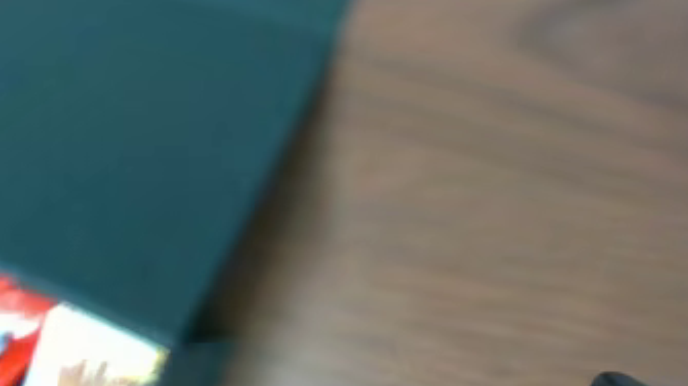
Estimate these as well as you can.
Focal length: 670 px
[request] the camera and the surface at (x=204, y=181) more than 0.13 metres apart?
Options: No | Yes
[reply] Yes
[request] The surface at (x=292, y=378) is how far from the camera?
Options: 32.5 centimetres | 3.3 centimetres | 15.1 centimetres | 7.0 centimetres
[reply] 32.5 centimetres
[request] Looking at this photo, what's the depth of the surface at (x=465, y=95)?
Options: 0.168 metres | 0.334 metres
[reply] 0.334 metres
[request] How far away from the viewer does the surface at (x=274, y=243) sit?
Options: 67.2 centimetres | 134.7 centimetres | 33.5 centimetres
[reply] 33.5 centimetres
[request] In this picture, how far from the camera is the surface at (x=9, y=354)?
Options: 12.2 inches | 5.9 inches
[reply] 12.2 inches
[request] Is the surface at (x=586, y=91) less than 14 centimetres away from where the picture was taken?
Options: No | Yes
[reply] No
